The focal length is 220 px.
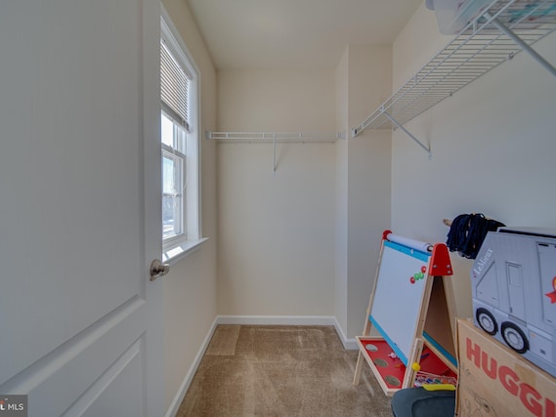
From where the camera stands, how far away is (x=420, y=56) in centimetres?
156

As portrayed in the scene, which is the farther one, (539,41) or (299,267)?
(299,267)

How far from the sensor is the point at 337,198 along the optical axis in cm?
223

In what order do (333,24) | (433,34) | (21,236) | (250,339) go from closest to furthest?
(21,236)
(433,34)
(333,24)
(250,339)

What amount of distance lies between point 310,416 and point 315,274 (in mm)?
1129

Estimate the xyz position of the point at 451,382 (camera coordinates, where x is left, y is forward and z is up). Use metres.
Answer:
(-0.87, 1.12, -0.87)

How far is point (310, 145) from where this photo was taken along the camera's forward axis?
7.40ft

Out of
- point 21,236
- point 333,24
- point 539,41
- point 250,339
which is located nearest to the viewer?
point 21,236

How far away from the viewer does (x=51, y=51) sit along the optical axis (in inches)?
17.1

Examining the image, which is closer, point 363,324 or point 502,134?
point 502,134

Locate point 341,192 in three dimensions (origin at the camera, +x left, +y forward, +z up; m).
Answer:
(-0.60, 2.11, 0.15)

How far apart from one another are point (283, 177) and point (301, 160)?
0.25 metres

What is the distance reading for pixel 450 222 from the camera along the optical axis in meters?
1.18

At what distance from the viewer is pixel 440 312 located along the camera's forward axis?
117 cm

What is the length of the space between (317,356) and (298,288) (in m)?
0.62

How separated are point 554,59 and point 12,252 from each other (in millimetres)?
1678

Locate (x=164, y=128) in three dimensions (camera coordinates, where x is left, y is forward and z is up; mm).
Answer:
(753, 1430, 530)

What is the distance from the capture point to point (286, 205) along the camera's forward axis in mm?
2280

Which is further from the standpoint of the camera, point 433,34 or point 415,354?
point 433,34

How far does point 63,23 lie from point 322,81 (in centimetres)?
224

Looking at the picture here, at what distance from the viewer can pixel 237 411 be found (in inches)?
53.6

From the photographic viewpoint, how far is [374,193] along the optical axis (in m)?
1.94

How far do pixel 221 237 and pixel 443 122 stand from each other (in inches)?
79.5
